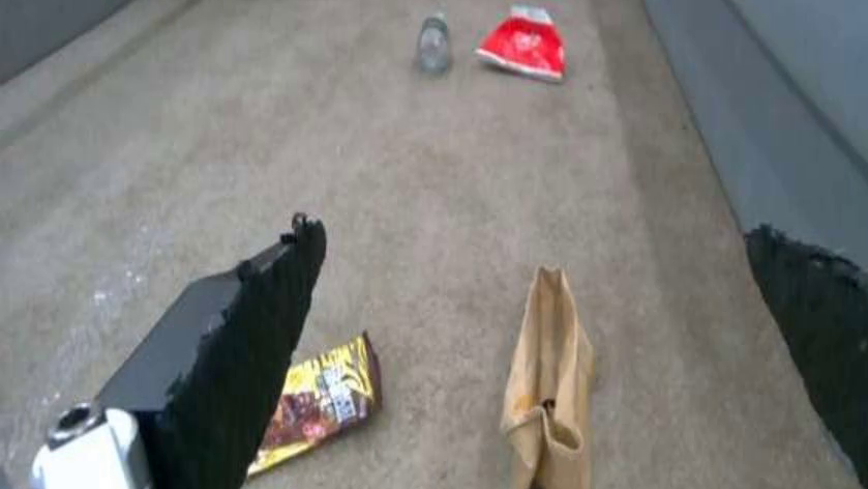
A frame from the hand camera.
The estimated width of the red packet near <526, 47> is 138mm.
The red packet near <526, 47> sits 945mm from the camera.
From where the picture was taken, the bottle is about 925mm away.
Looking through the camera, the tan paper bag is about 423mm away.
